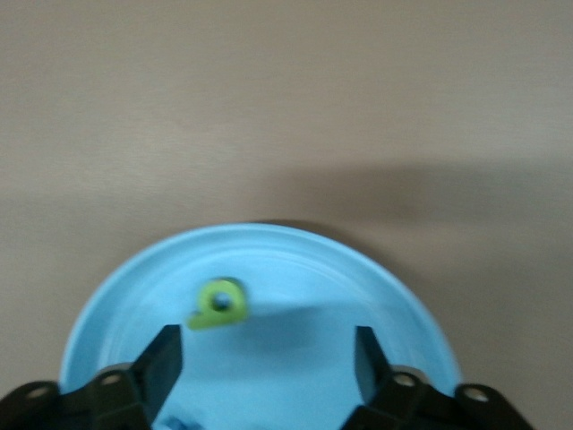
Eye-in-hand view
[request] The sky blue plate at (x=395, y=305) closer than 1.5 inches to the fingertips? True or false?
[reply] False
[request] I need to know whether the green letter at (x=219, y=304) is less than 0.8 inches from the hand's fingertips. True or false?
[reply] False
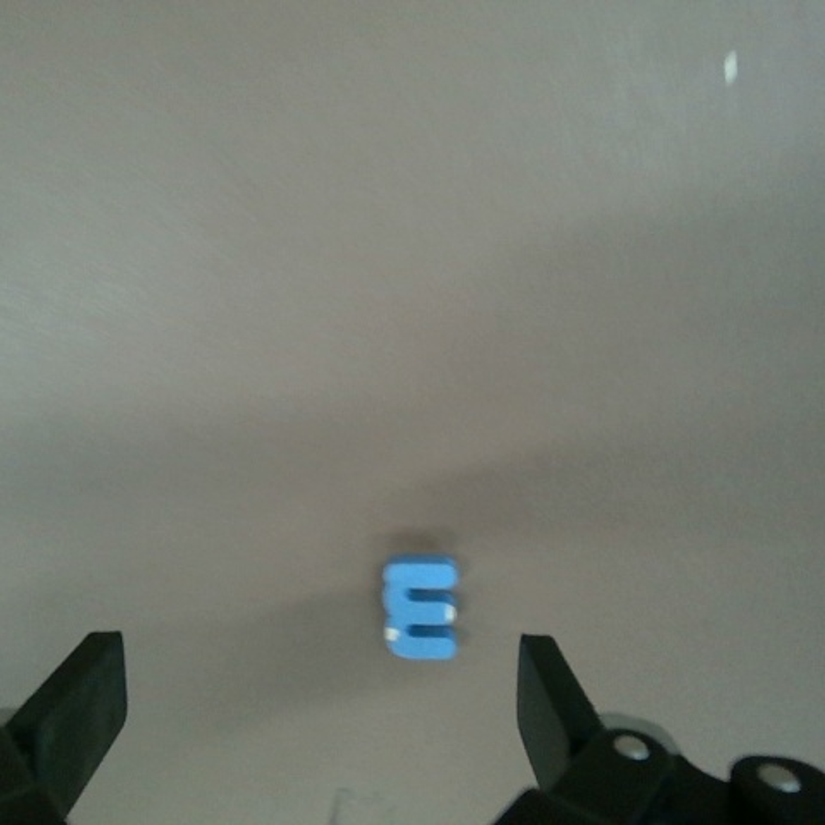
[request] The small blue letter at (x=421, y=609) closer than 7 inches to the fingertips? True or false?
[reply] True
